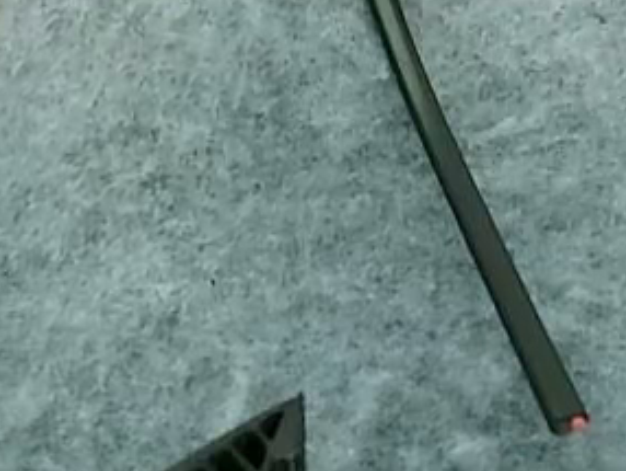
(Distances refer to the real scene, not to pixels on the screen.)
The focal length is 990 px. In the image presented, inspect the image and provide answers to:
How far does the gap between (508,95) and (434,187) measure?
0.069 feet

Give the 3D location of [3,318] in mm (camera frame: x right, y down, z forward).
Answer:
(-58, 16, 186)

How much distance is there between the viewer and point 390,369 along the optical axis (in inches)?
6.48

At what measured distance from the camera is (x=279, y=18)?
0.625ft

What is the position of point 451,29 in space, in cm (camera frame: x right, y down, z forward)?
(2.5, -3.7, 18.1)

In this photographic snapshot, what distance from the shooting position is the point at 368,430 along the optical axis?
0.162 metres

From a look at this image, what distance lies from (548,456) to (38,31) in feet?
0.423

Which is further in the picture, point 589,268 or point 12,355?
point 12,355

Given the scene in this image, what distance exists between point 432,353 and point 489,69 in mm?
53

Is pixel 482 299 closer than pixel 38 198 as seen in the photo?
Yes

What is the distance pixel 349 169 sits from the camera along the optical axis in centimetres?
17.8

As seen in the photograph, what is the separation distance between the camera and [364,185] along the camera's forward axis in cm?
17.6

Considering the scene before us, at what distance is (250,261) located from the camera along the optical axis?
17.7cm

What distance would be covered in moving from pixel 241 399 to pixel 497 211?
55 mm

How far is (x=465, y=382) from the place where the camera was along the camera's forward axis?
0.161 m

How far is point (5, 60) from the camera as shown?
0.203m

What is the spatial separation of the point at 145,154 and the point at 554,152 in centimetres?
7.6

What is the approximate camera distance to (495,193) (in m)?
0.170

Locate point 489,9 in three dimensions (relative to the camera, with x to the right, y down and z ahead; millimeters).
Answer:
(32, -41, 181)

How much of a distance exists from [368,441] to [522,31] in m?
0.078
